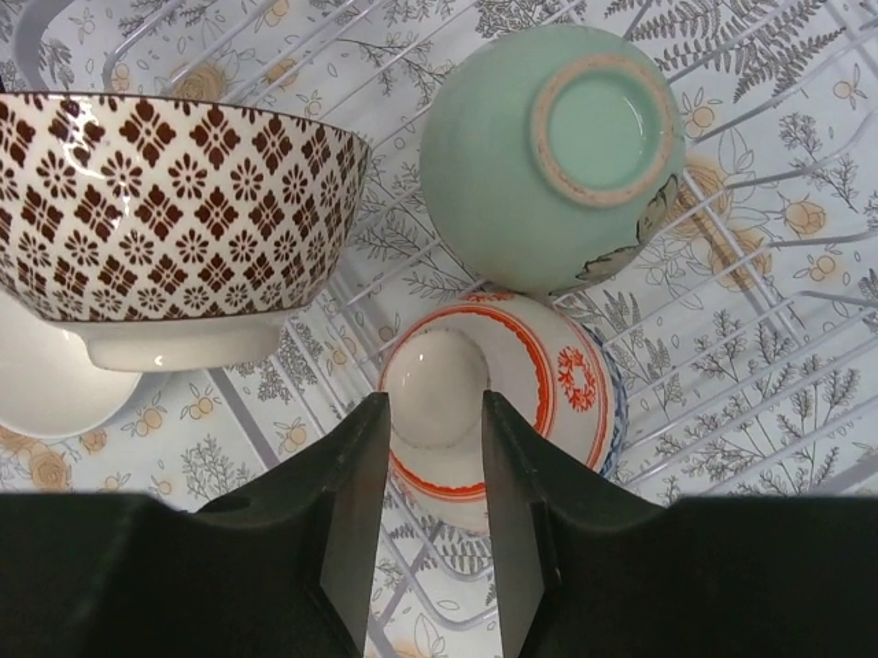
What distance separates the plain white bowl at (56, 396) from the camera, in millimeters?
292

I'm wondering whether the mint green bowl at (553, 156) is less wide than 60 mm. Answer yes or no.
No

